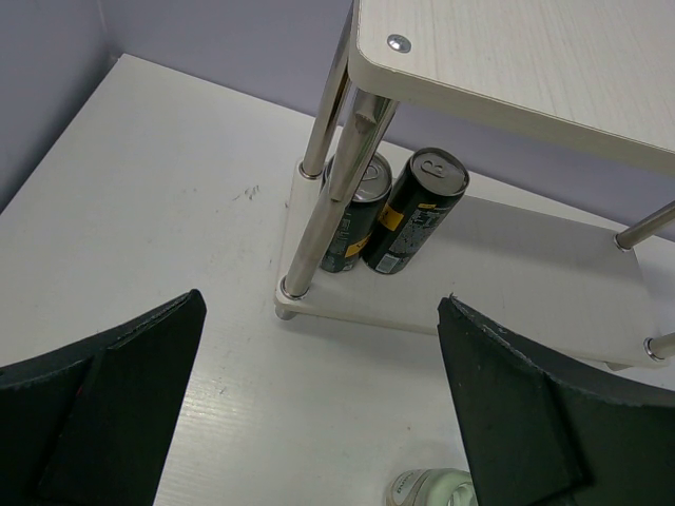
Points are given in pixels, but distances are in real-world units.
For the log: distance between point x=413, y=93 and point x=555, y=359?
14.3 centimetres

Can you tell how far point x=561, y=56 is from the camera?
22.6 centimetres.

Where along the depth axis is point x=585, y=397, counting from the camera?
Its depth is about 6.2 centimetres.

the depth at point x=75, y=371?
7.9 centimetres from the camera.

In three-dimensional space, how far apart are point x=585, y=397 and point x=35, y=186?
Close to 57.5 centimetres.

